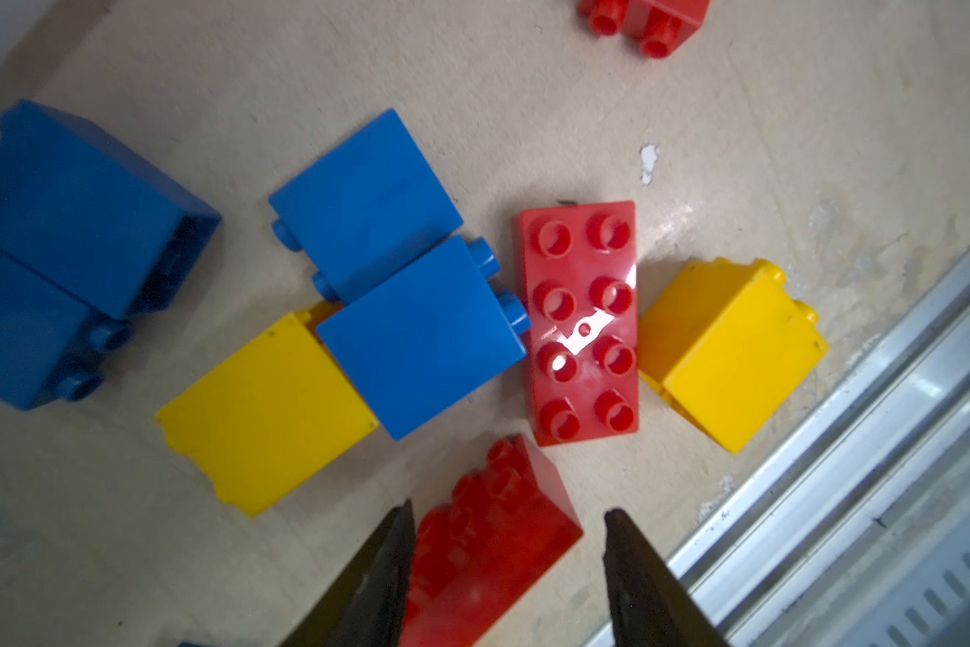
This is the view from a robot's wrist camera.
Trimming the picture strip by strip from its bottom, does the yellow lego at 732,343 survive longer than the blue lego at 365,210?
no

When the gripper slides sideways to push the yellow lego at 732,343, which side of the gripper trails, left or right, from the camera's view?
left

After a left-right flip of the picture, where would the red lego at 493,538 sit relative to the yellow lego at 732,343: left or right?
right

